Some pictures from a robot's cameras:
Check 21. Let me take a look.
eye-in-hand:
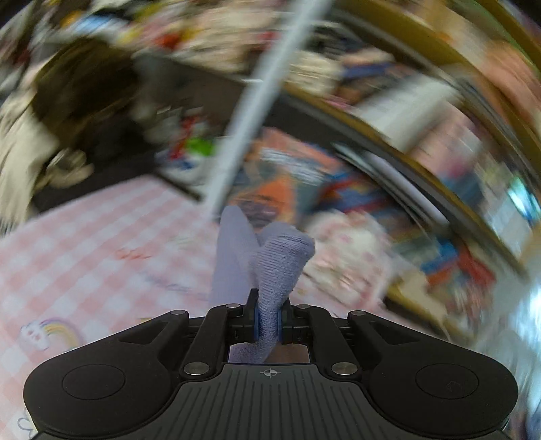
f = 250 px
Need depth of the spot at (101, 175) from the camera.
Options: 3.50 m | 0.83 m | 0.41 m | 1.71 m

0.41 m

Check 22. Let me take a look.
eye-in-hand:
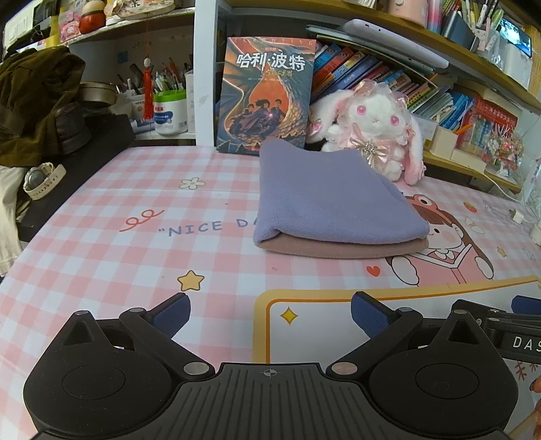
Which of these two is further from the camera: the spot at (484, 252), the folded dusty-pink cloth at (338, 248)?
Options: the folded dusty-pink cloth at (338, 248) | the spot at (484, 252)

the spot at (484, 252)

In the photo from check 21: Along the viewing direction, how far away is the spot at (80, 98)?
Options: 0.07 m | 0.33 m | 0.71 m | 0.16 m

0.33 m

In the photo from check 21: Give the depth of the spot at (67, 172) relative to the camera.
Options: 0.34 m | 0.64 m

0.34 m

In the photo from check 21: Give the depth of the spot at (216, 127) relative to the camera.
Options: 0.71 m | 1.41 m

0.71 m

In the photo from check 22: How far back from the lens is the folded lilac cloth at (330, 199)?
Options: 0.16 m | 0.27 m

0.27 m

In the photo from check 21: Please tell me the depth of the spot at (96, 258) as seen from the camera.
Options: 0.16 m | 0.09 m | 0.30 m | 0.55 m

0.30 m

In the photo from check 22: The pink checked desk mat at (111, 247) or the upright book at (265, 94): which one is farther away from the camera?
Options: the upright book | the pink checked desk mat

the upright book

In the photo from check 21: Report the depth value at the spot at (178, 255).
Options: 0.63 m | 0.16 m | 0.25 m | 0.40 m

0.40 m

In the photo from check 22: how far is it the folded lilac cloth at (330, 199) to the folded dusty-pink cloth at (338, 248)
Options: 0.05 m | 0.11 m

0.05 m

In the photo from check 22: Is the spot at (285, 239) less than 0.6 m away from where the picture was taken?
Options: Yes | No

Yes

